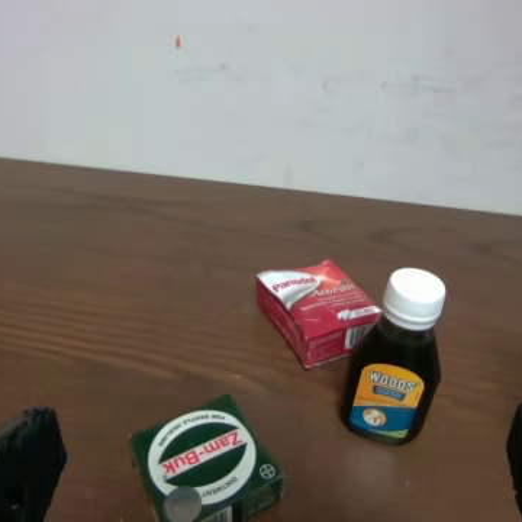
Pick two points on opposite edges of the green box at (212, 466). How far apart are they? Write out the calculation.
Physical span ≈ 6.1 cm
Opposite edges: (149, 494), (261, 446)
Span in the image = √((261 - 149)² + (494 - 446)²) = 122 px
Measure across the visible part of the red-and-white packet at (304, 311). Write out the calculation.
Physical span ≈ 7.0 cm
Opposite edges: (279, 331), (349, 279)
Span in the image = √((349 - 279)² + (331 - 279)²) = 87 px
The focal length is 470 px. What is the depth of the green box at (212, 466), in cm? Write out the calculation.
Distance = focal length × physical span / span in the image = 470 × 6.1 / 122 = 23.5 cm
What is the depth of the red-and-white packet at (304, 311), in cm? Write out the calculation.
Distance = focal length × physical span / span in the image = 470 × 7.0 / 87 = 37.8 cm
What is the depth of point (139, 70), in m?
0.560
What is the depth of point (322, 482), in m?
0.266
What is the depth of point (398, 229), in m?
0.543
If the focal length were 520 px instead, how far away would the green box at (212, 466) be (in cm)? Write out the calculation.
Distance = focal length × physical span / span in the image = 520 × 6.1 / 122 = 26.0 cm
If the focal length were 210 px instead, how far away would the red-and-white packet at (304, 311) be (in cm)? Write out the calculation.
Distance = focal length × physical span / span in the image = 210 × 7.0 / 87 = 16.9 cm
